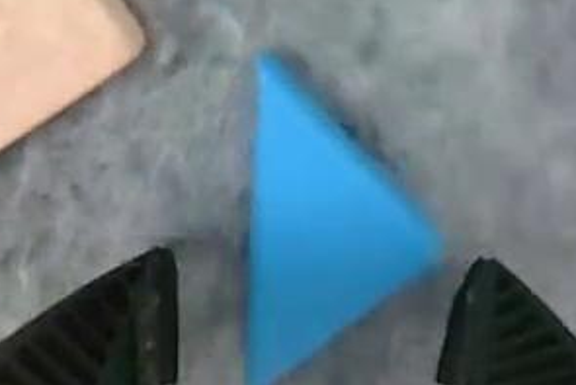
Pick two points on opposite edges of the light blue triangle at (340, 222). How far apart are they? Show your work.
True span: about 2.5 cm
Opposite edges: (249, 221), (434, 225)
Span in the image = sqrt((434 - 249)^2 + (225 - 221)^2) = 185 px
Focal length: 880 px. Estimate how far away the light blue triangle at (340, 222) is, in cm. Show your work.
Depth = focal length * true span / span in the image = 880 * 2.5 / 185 = 11.9 cm
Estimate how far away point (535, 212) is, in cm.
12.4
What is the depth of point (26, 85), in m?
0.10
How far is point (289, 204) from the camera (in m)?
0.11
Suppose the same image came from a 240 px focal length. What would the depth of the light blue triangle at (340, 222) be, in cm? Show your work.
Depth = focal length * true span / span in the image = 240 * 2.5 / 185 = 3.2 cm
